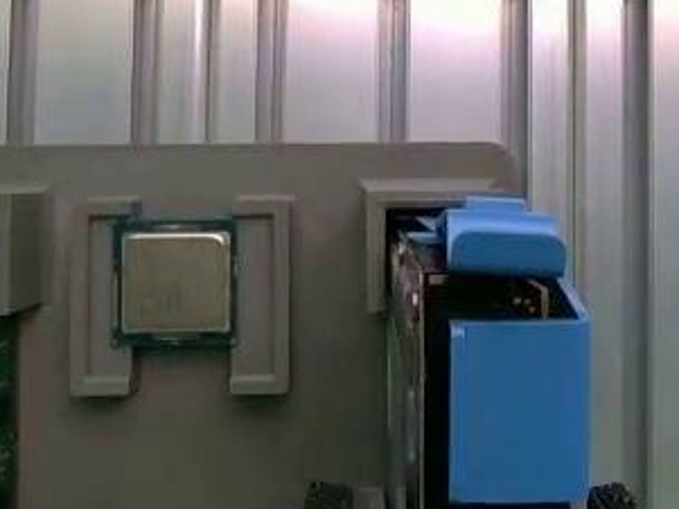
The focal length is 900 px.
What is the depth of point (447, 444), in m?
0.128
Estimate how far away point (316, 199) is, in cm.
27.8
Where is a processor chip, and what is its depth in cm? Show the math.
Location: (174, 266)
Edge pixels: (175, 221), (175, 343)
Size in the image = 343 - 221 = 122 px
True size ≈ 3.6 cm
Depth = focal length * true size / size in the image = 900 * 3.6 / 122 = 26.6 cm
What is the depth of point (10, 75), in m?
0.285
